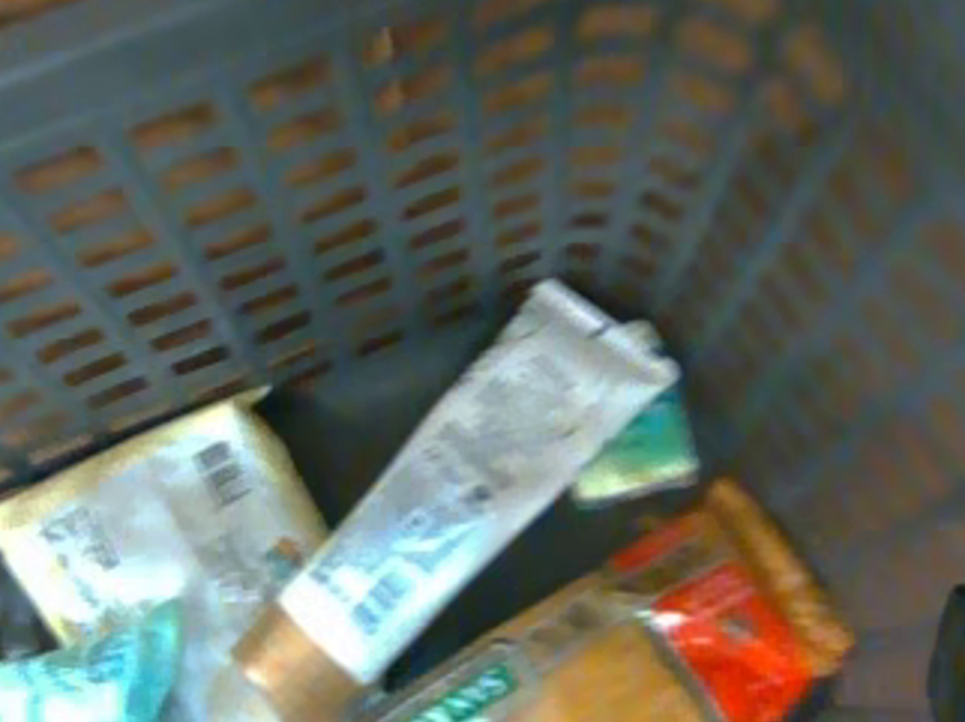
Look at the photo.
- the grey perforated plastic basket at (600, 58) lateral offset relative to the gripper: right by 2 in
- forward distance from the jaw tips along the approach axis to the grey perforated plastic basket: 10 in
